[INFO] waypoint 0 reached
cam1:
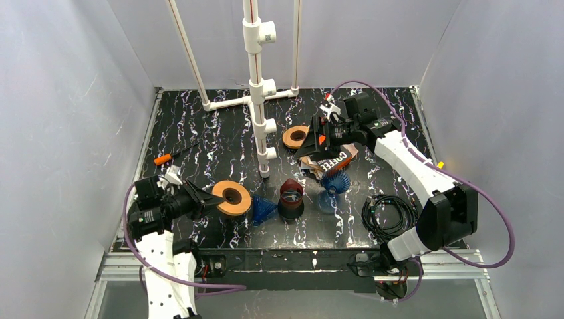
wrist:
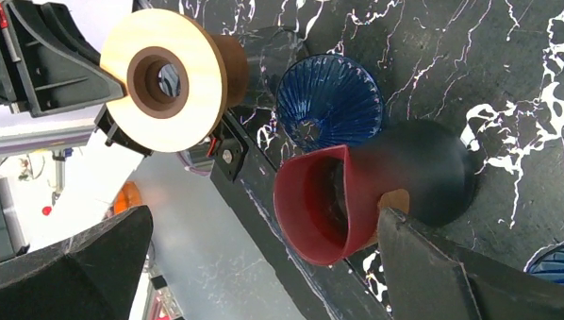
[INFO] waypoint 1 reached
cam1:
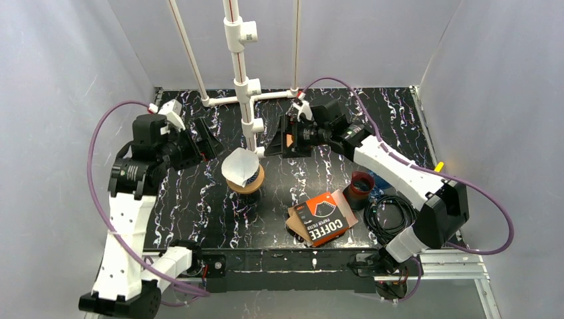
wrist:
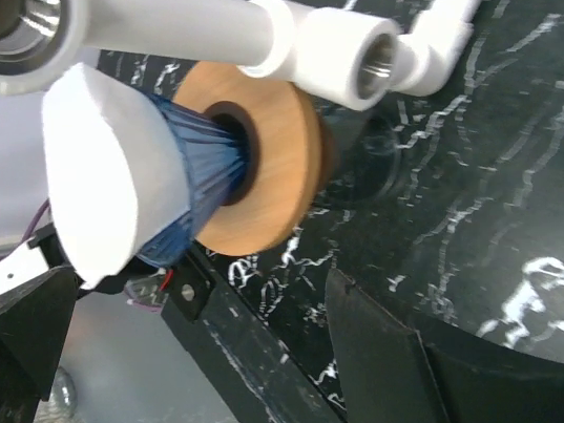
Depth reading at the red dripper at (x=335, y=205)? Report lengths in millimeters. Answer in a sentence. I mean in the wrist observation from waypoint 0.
Measured from the camera, the red dripper at (x=335, y=205) is 312 millimetres away.
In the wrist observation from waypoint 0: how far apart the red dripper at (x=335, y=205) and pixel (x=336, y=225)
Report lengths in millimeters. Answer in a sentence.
The vector from the red dripper at (x=335, y=205) to pixel (x=336, y=225) has a length of 17 millimetres.
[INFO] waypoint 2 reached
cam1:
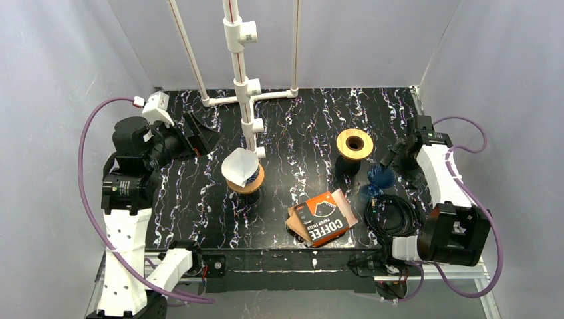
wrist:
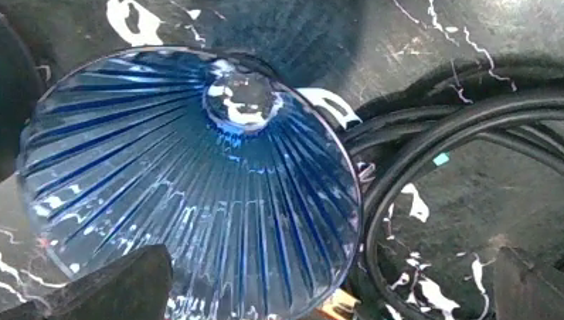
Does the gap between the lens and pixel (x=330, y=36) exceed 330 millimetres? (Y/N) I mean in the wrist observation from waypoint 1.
N
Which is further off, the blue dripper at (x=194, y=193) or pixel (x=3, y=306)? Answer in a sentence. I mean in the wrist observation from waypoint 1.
Measured from the camera, the farther of the blue dripper at (x=194, y=193) and pixel (x=3, y=306) is the blue dripper at (x=194, y=193).
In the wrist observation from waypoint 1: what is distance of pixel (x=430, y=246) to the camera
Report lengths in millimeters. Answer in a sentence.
The estimated depth of pixel (x=430, y=246) from the camera is 343 millimetres.
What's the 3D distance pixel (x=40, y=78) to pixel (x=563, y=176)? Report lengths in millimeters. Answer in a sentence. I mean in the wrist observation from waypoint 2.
In the real scene, pixel (x=40, y=78) and pixel (x=563, y=176) are separated by 211 millimetres, point to point.
